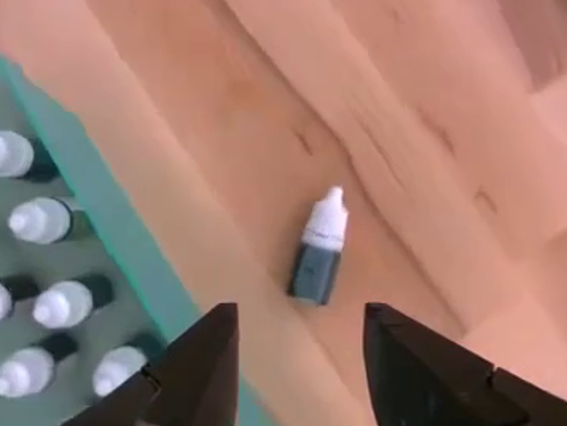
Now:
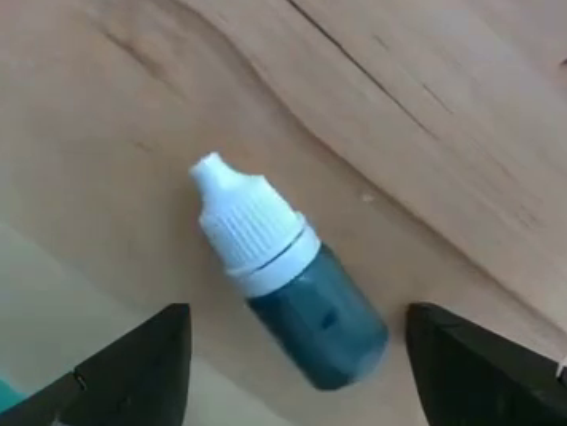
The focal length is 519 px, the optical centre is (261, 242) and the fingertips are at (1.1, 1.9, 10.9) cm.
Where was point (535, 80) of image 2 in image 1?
[463, 199]
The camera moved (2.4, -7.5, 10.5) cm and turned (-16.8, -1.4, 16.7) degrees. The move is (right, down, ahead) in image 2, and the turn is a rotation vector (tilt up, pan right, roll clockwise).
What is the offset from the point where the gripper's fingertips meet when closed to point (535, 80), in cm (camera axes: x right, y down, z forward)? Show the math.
Same point in image 1: (463, 199)
Lens distortion: small
With the camera's turn undone = (463, 199) rotated by (16.8, 1.4, -16.7) degrees = (450, -28)
Shift in y = -28 - 80 = -108 px
Pixels from centre = -28 - 242 = -270 px
Depth = (focal length × move down - pixels from centre × move ahead) / shift = (519 × (-7.5) - (-270) × 10.5) / (-108) = (-3892.5 - (-2835)) / (-108) = -1057.5 / (-108) = 9.8 cm
Right of the camera = (x - centre x) × depth / focal length = (535 - 261) × 9.8 / 519 = 5.2 cm
Down from the camera = (y - centre y) × depth / focal length = (80 - 242) × 9.8 / 519 = -3.1 cm
Offset = (right, down, depth) - fingertips = (5.2, -3.1, 9.8) - (1.1, 1.9, 10.9) = (4.1, -5.0, -1.1) cm
Between the fingers? no
